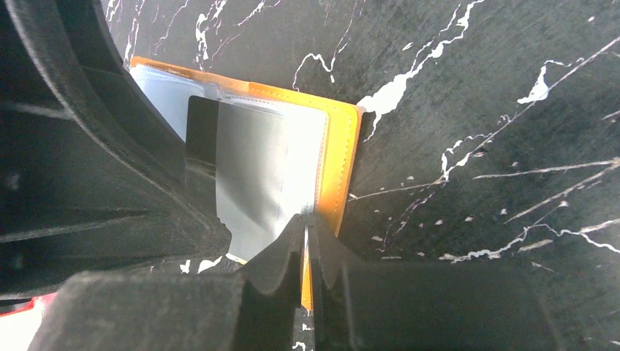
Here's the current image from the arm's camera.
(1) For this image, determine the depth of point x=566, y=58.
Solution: 3.5 inches.
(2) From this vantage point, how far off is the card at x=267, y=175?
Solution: 6.3 inches.
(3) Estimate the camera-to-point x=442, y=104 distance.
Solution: 4.5 inches.
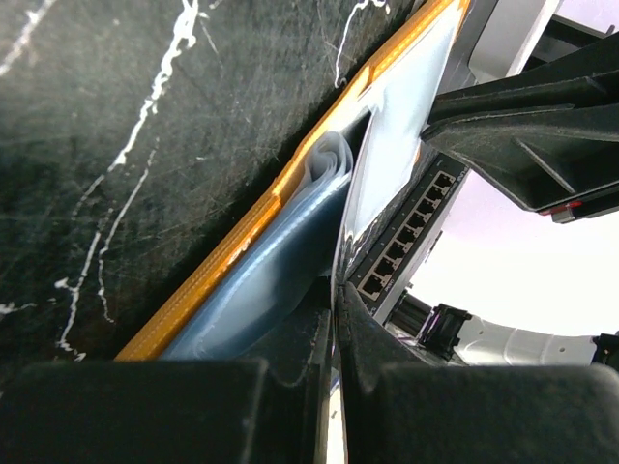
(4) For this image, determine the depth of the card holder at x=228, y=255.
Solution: 3.5 inches.
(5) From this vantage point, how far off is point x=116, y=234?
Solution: 2.5 inches.
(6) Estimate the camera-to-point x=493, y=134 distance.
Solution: 6.5 inches.
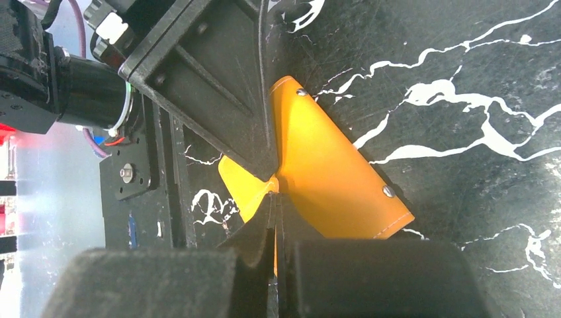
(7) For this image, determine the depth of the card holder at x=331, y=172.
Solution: 5.7 inches.
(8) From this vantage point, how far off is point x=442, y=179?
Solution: 5.0 inches.
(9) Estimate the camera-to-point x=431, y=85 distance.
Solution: 5.2 inches.
